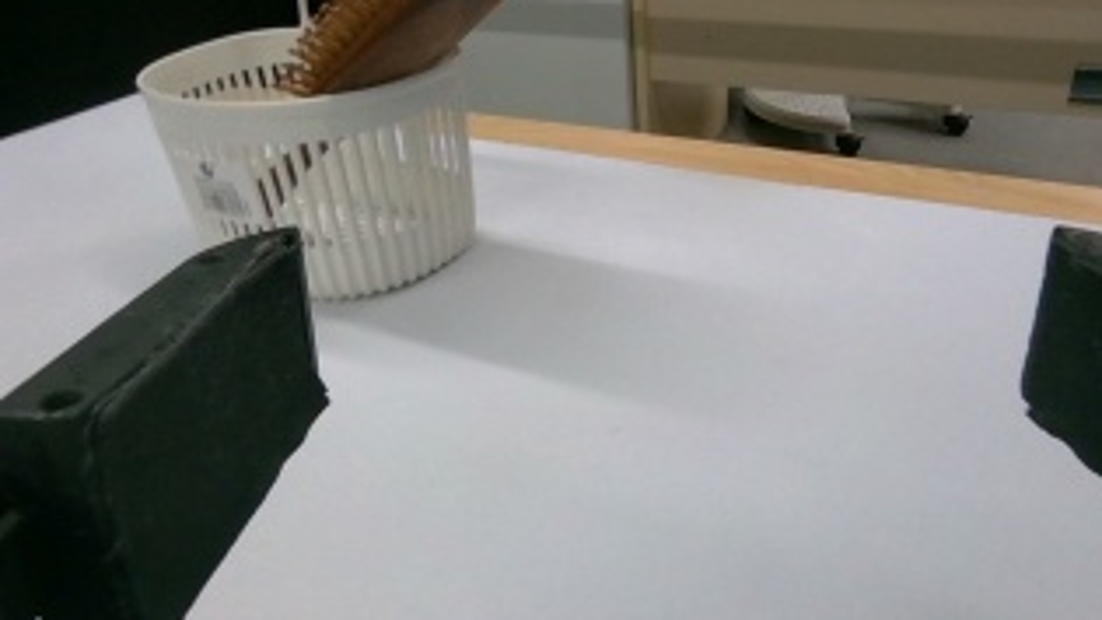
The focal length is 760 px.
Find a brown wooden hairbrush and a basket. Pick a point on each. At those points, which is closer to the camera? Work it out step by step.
Brown wooden hairbrush: at (404, 8), depth ≈ 27.9 cm
Basket: at (348, 162), depth ≈ 32.5 cm
Compare the depths: 27.9 < 32.5
Closer: brown wooden hairbrush
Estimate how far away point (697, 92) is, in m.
1.910
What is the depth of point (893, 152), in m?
1.962
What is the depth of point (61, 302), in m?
0.373
